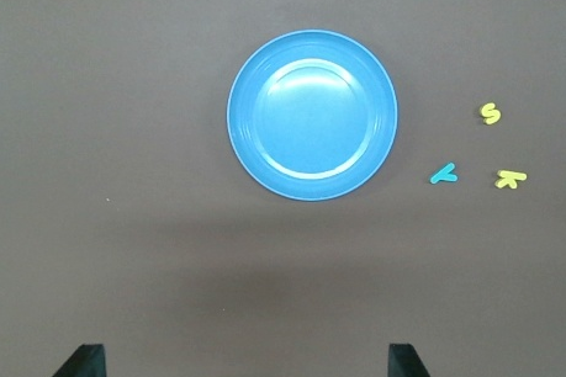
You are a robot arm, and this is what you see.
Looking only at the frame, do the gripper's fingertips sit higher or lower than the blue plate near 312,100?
lower

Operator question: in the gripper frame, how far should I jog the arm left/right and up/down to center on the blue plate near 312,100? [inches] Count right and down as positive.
[2.0, -4.5]

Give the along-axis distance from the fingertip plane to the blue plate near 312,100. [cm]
41.8

